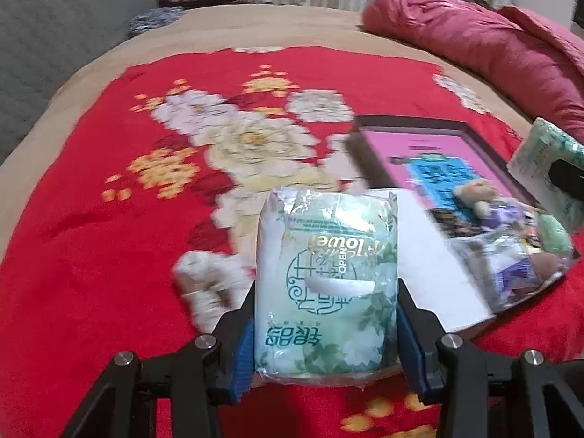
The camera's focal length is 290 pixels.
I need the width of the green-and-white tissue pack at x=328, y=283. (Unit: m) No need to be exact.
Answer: 0.05 m
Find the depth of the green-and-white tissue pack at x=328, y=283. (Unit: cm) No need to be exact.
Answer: 10 cm
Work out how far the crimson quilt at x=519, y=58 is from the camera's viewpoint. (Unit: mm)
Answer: 647 mm
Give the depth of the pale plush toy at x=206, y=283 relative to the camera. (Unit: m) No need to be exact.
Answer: 0.19 m
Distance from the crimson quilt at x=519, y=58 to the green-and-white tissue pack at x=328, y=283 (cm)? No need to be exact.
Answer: 94 cm
